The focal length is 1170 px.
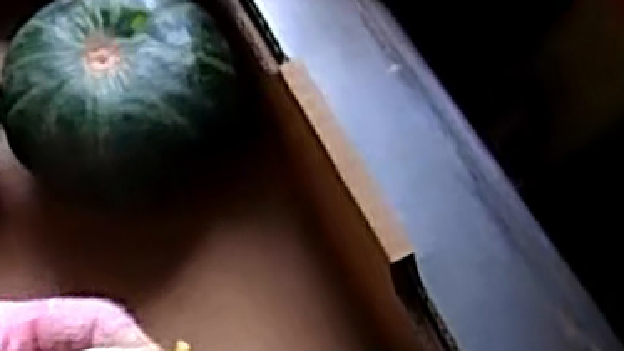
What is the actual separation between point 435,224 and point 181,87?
0.390ft

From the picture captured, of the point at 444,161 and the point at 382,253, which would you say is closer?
the point at 382,253

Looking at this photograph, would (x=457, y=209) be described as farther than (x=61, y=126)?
Yes

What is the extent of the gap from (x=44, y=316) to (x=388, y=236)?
0.384ft

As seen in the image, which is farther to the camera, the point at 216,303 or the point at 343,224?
the point at 216,303

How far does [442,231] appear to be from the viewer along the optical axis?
0.47 m

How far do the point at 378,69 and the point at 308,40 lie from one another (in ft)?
0.10

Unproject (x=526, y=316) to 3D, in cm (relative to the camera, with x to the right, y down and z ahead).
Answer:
(8.4, 5.5, 46.2)

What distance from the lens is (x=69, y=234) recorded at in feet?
1.50

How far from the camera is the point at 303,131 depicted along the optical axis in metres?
0.42

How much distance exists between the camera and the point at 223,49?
440 millimetres

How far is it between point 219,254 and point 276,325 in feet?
0.11

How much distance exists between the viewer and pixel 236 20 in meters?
0.44

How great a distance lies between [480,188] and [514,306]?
0.05m

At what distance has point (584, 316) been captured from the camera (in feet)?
1.52

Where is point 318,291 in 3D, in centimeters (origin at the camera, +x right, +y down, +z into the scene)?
(0.3, 4.4, 44.5)

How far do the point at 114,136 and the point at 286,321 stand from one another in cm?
9.8

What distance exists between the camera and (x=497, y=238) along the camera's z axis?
0.47 meters

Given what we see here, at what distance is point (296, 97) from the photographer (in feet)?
1.35

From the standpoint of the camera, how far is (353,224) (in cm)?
40.2

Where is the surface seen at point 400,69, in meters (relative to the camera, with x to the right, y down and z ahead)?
(0.037, -0.045, 0.495)
